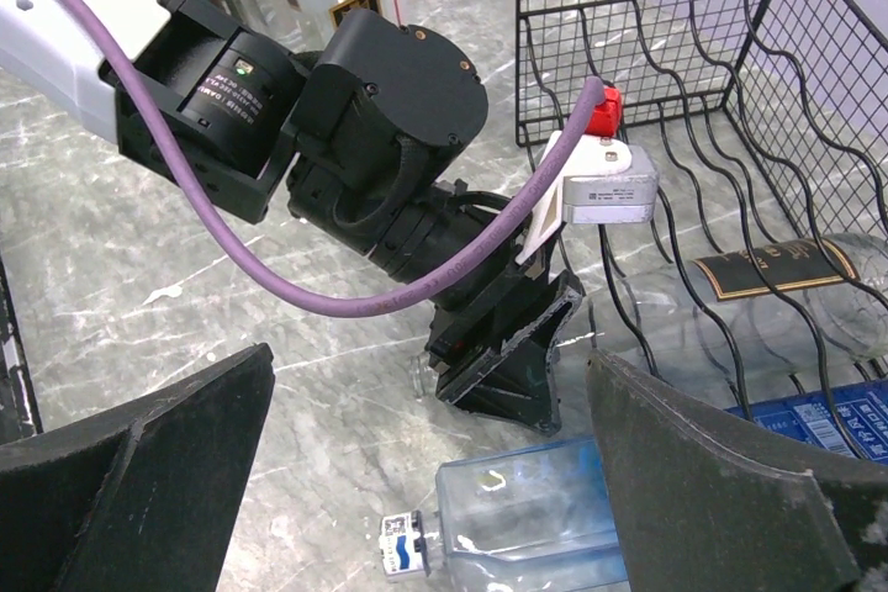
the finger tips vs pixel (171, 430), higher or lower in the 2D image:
higher
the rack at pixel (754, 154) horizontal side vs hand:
right
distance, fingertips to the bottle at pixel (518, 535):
156 mm
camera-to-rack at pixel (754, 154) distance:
463 mm
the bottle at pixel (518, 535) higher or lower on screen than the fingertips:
lower
